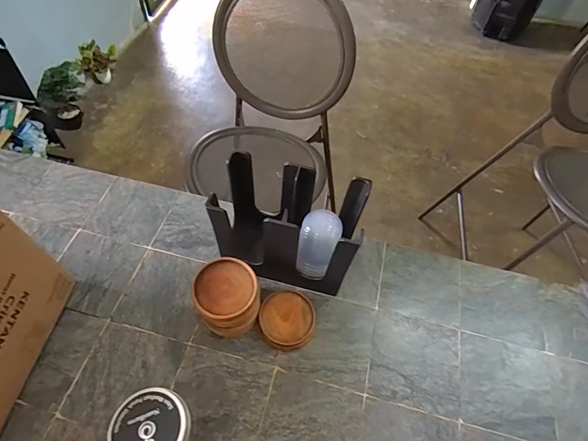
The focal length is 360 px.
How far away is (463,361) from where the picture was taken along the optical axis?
0.617 m

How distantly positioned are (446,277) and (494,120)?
1.950 metres

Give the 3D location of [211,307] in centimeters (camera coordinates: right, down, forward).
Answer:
(-12.2, 12.9, 53.7)

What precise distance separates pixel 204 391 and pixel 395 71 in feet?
8.296

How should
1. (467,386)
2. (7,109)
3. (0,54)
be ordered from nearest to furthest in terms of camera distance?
(467,386) < (0,54) < (7,109)

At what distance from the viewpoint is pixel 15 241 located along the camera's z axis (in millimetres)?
495

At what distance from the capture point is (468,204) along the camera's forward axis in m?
2.097

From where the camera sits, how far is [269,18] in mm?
2551

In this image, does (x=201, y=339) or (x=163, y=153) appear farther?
(x=163, y=153)

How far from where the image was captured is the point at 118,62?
93.29 inches

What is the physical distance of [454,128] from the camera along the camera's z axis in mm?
2178

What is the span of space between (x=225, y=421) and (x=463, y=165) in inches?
75.48

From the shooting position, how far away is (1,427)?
51.6 centimetres

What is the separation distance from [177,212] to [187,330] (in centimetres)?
25.1

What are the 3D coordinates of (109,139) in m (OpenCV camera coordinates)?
(-1.024, -0.449, 2.012)

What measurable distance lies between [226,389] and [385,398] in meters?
0.254

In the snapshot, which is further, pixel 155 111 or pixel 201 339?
pixel 155 111

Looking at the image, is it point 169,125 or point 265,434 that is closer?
point 265,434

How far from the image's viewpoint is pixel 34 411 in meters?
0.542

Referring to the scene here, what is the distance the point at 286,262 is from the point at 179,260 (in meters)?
0.211

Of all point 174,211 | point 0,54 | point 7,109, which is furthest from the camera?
point 7,109

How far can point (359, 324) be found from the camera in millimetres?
642

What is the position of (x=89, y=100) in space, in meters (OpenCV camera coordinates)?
(-1.244, -0.728, 2.211)
